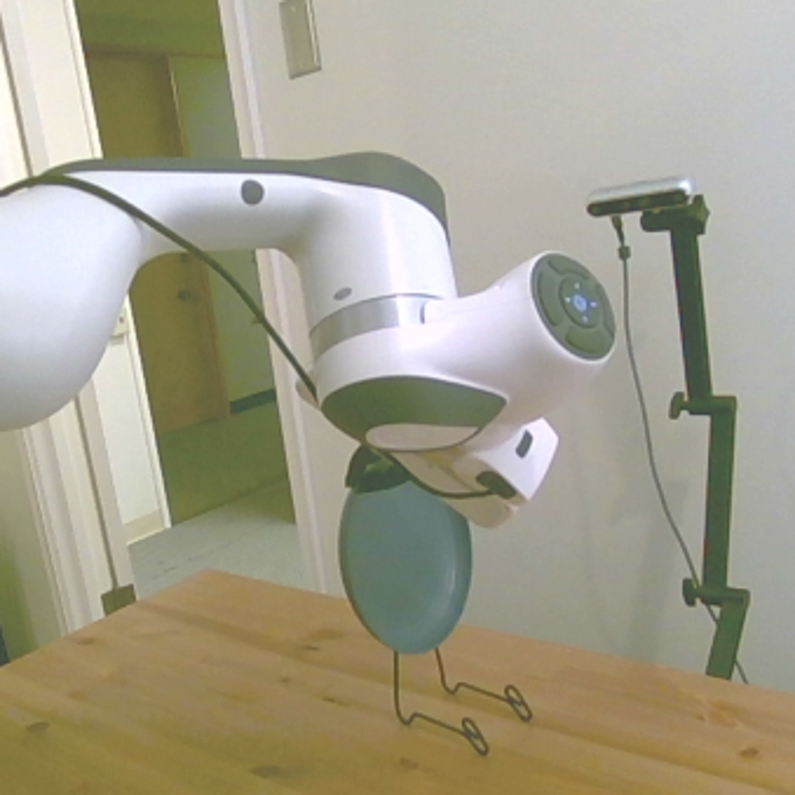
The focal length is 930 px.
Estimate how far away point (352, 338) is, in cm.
52.3
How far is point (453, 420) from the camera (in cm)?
53.4
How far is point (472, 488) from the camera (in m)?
0.71
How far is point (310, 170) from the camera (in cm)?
53.8
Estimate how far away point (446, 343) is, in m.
0.52
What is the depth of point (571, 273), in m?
0.53
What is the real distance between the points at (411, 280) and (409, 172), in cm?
7.3
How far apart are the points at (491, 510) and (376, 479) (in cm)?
11.4
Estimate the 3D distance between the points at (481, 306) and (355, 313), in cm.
7.1
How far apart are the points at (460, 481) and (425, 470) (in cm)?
3.0
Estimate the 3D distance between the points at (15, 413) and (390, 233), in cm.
23.6
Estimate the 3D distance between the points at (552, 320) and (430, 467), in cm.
22.7
